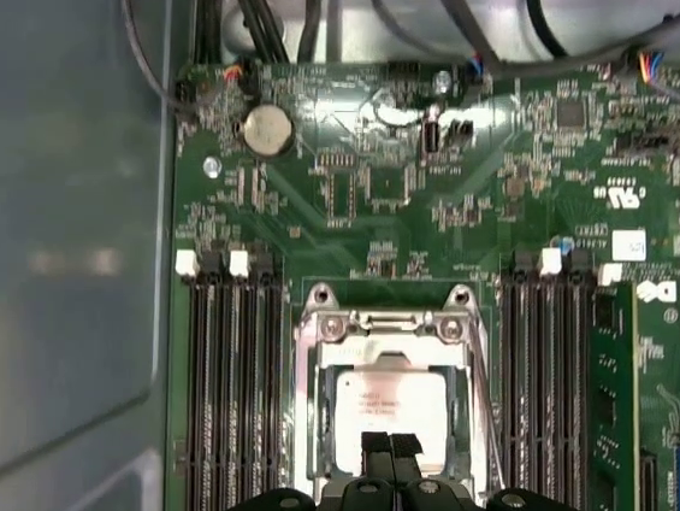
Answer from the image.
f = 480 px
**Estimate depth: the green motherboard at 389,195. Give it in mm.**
193 mm.

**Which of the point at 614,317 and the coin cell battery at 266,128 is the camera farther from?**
The coin cell battery at 266,128.

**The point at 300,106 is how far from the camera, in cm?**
19.7 cm.

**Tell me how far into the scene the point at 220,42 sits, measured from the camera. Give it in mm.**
217 mm.

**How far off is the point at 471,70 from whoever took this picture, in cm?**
17.6 cm.

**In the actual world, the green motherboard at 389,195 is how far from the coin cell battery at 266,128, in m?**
0.056 m.

